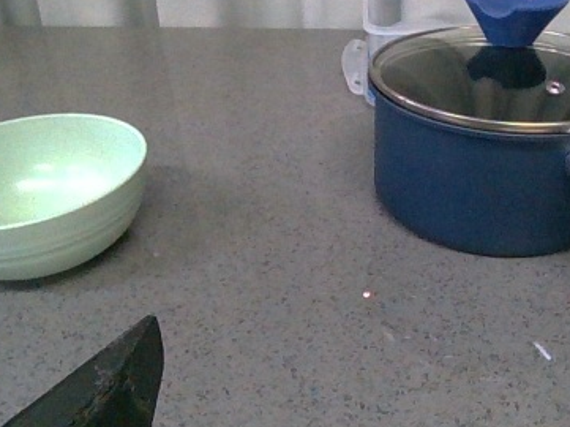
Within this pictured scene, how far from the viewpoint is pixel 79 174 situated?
0.437 m

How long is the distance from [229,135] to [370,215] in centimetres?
16.9

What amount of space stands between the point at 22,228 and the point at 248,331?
4.82 inches

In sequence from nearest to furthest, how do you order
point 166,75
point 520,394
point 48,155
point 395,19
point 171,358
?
point 520,394 → point 171,358 → point 48,155 → point 166,75 → point 395,19

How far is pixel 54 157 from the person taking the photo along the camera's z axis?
436 mm

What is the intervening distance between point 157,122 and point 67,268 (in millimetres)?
226

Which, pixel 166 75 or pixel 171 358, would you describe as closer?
pixel 171 358

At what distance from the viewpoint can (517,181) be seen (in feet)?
1.083

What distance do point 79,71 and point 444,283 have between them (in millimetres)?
488

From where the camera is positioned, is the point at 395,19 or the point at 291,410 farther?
the point at 395,19

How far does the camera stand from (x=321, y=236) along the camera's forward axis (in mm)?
397

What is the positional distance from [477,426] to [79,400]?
0.226 m

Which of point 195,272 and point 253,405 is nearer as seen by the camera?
point 253,405

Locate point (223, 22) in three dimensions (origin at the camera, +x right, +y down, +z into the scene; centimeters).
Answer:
(-7.6, -24.0, 79.8)

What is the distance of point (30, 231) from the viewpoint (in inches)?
12.93

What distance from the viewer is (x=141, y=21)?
83.6cm

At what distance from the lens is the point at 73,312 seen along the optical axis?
1.160 ft

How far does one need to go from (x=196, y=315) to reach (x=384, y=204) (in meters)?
0.146

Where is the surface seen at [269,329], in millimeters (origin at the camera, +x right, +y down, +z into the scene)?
(-7, 60, 329)

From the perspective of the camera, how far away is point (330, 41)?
72.3cm

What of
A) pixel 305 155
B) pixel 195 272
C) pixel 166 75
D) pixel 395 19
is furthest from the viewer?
pixel 395 19

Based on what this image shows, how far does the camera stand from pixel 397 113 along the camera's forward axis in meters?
0.355

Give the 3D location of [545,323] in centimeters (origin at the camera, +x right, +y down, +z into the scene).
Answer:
(13.6, 5.8, 31.6)
